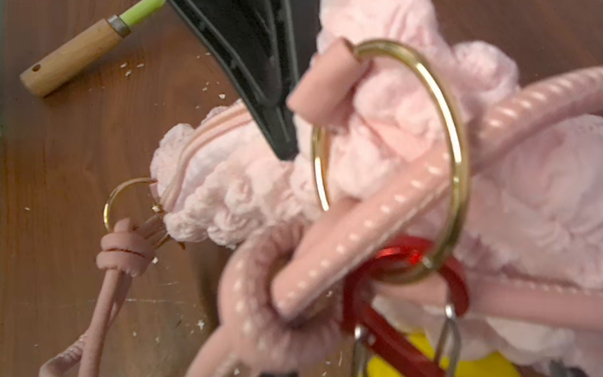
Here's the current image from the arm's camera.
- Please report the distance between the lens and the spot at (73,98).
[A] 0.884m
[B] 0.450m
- [B]
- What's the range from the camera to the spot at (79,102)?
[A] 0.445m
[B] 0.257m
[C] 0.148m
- [A]
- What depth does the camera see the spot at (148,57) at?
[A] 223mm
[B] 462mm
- [B]
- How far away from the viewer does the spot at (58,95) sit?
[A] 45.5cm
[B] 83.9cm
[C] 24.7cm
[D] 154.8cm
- [A]
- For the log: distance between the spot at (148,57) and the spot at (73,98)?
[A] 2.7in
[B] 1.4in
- [A]
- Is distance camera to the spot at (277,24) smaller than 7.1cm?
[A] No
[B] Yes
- [A]
